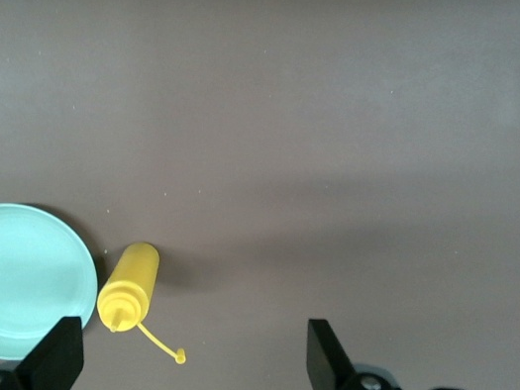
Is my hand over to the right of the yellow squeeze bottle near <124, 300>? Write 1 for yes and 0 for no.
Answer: 1
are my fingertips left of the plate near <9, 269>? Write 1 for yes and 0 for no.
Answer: 0
